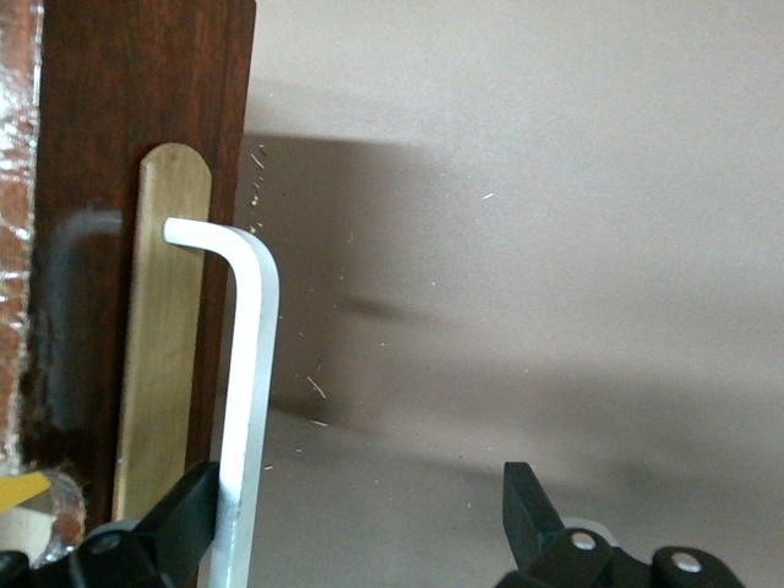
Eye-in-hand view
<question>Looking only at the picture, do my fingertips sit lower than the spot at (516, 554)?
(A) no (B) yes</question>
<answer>A</answer>
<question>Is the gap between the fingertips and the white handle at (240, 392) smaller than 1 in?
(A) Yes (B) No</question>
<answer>B</answer>
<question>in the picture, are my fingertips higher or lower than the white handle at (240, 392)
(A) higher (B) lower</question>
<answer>B</answer>
